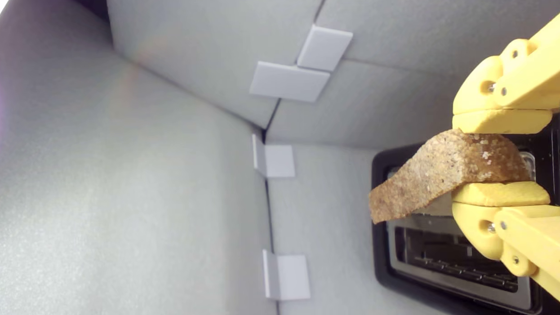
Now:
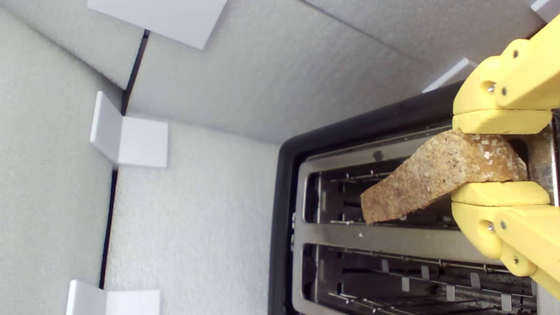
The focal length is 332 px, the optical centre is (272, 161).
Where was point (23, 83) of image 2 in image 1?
[219, 140]
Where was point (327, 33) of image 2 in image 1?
[400, 78]
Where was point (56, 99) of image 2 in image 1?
[232, 144]
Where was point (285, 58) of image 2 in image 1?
[371, 97]
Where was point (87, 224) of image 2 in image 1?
[259, 216]
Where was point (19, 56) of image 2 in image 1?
[215, 125]
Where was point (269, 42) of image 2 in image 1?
[358, 90]
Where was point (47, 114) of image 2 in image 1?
[230, 154]
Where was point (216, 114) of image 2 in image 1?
[323, 135]
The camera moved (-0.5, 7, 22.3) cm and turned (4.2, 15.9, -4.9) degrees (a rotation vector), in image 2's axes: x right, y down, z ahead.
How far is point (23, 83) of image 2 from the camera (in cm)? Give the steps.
Same point in image 1: (219, 140)
Lens distortion: small
Corrected for the turn = (219, 140) rotated by (-4.2, -15.9, 4.9) degrees = (119, 155)
Disparity in x = 119 - 23 = 96 px
Pixels from centre = 119 - 272 = -153 px
Depth = (focal length * move right - pixels from centre * move ahead) / disparity = (332 * (-0.5) - (-153) * 22.3) / 96 = (-166 - (-3411.9)) / 96 = 3245.9 / 96 = 33.8 cm
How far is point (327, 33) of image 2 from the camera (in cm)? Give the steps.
Same point in image 1: (400, 78)
Lens distortion: small
Corrected for the turn = (400, 78) rotated by (-4.2, -15.9, 4.9) degrees = (306, 115)
Disparity in y = 115 - 33 = 82 px
Pixels from centre = 115 - 161 = -46 px
Depth = (focal length * move down - pixels from centre * move ahead) / disparity = (332 * 7 - (-46) * 22.3) / 82 = (2324 - (-1025.8)) / 82 = 3349.8 / 82 = 40.9 cm
